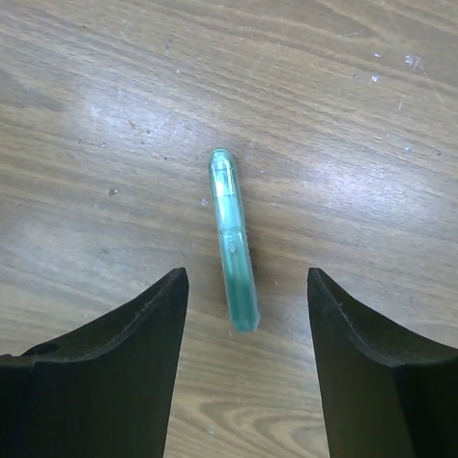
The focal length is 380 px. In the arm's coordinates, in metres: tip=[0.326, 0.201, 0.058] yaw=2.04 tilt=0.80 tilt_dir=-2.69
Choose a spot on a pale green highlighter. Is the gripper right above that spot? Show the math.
Pale green highlighter: pixel (241, 289)
Spot straight below the gripper: (247, 267)
Error right in the picture ≈ -0.004 m
Error up in the picture ≈ -0.009 m
Picture right, in the arm's axes = (cos(yaw), sin(yaw)) = (cos(2.04), sin(2.04)) = (-0.452, 0.892)
Picture up, in the arm's axes = (-sin(yaw), cos(yaw)) = (-0.892, -0.452)
Move = error right × picture right + error up × picture up = -0.004 × (-0.452, 0.892) + (-0.009) × (-0.892, -0.452) = (0.010, 0.000) m
New position = tip + move = (0.326, 0.201) + (0.010, 0.000) = (0.336, 0.201) m
Length of the move = √(0.010² + 0.000²) = 0.010 m
Lined up (within 0.02 m)? 0.010 < 0.02, so yes
